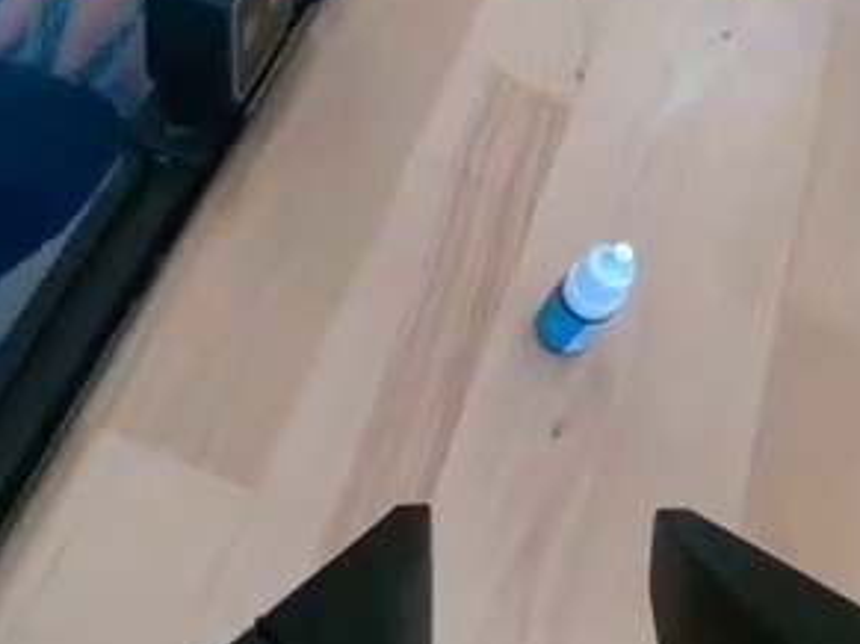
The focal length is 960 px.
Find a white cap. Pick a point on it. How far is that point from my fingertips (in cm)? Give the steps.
Where the fingertips would meet: at (556, 549), depth ≈ 10.9 cm
White cap: at (601, 276), depth ≈ 27.5 cm
Forward = object depth - fingertip depth = 27.5 - 10.9 = 16.6 cm
Right of the fingertips ≈ 2.9 cm
Down from the fingertips ≈ -5.0 cm
Total distance = sqrt(forward^2 + right^2 + down^2) = sqrt(16.6^2 + 2.9^2 + (-5.0)^2) = 17.6 cm
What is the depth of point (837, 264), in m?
0.36
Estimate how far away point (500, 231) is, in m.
0.32
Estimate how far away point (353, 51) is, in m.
0.34
